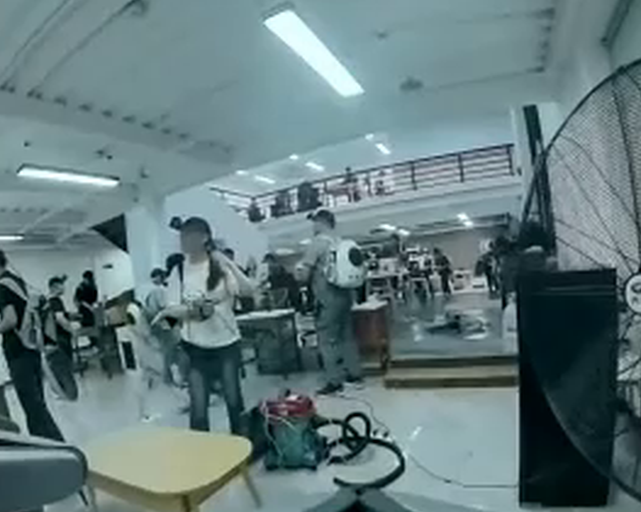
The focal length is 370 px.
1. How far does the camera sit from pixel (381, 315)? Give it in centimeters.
409.1 centimeters
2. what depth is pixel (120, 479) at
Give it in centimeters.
133.2 centimeters
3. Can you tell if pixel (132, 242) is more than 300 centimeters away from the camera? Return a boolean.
true
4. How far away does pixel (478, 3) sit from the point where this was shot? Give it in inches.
95.0 inches
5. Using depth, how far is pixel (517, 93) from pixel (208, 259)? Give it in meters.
3.583 meters
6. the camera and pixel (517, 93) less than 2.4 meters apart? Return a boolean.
false
